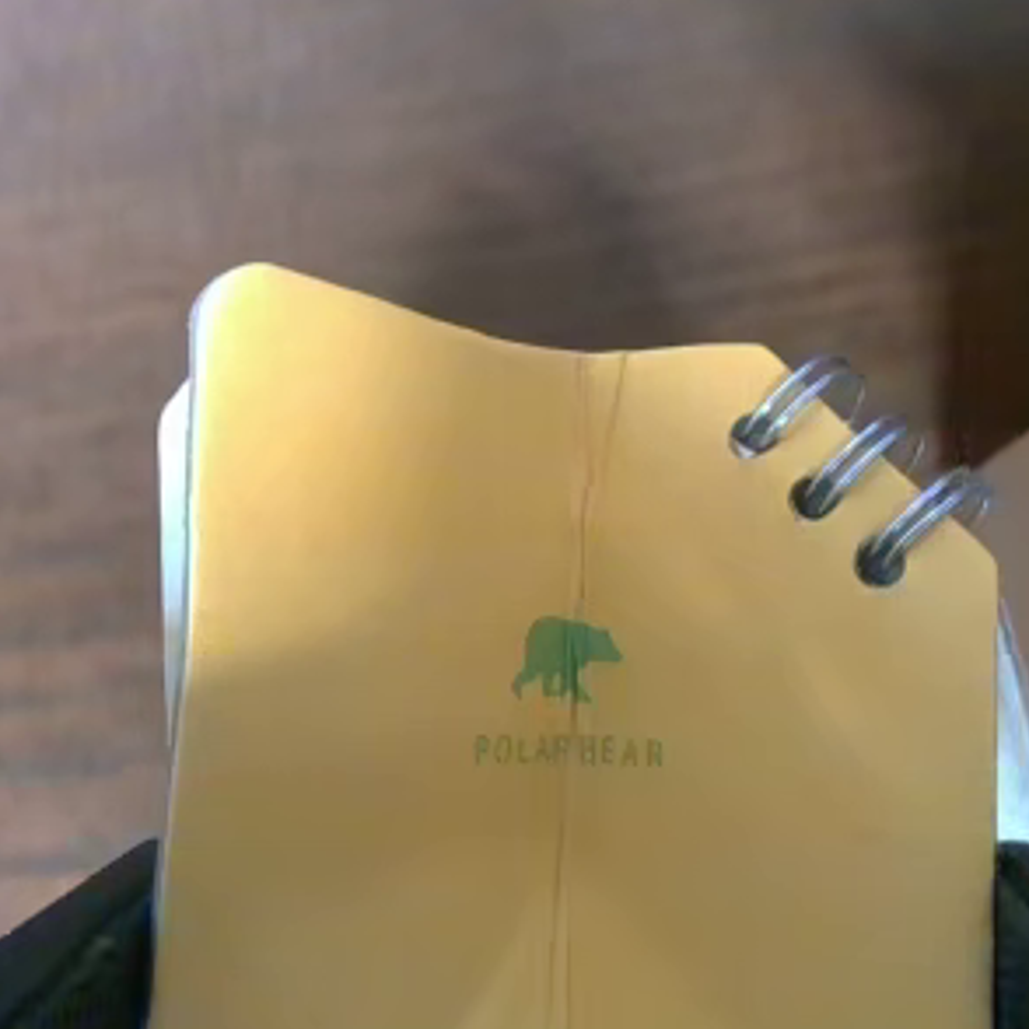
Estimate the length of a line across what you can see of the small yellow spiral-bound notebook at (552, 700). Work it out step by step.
True size ≈ 6.1 cm
Opposite edges: (172, 698), (991, 703)
Size in pixels = sqrt((991 - 172)^2 + (703 - 698)^2) = 819 px
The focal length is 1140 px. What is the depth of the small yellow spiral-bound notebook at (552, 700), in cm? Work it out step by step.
Depth = focal length * true size / size in pixels = 1140 * 6.1 / 819 = 8.5 cm
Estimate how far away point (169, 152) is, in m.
0.199
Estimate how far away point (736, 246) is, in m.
0.197
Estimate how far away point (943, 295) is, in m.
0.196
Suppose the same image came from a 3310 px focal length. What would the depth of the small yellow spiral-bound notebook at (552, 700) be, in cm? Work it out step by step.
Depth = focal length * true size / size in pixels = 3310 * 6.1 / 819 = 24.7 cm
